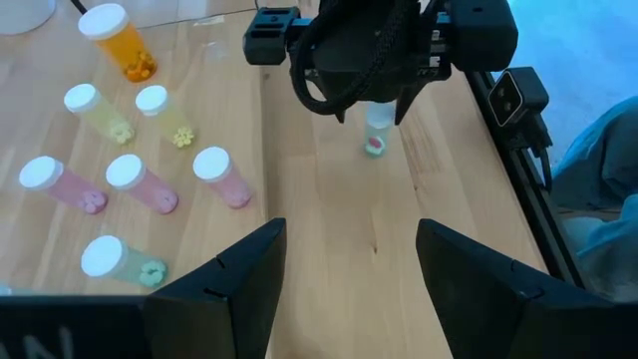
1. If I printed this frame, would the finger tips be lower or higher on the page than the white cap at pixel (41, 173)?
Lower
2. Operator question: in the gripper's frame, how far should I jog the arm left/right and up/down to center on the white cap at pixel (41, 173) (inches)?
Left: 8.8 in, down: 0.8 in
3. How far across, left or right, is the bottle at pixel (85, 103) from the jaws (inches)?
Left: 8.3 in
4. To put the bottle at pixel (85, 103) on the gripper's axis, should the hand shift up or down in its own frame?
Up
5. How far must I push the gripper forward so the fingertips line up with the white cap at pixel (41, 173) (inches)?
5.2 in
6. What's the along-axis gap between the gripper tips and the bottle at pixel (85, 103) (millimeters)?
180 mm
